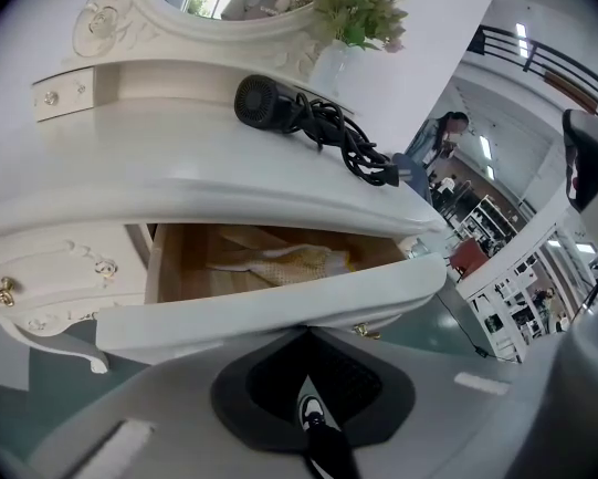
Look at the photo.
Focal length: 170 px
Q: Give the depth of point column 170, row 167 relative to the camera. Give it in inches.
A: 3.5 in.
Q: Give the depth of point column 260, row 181 relative to the camera. Give it in inches.
A: 4.2 in.
Q: Give the depth of point column 195, row 175 relative to the camera. Give it in inches.
A: 3.5 in.
Q: Give the depth of point column 324, row 227 relative to the camera. Give it in inches.
A: 5.1 in.
Q: Give the depth of point column 315, row 314 relative to the camera. Give it in inches.
A: 3.9 in.
Q: Give the depth of point column 184, row 132 relative to the camera. Give it in inches.
A: 5.7 in.
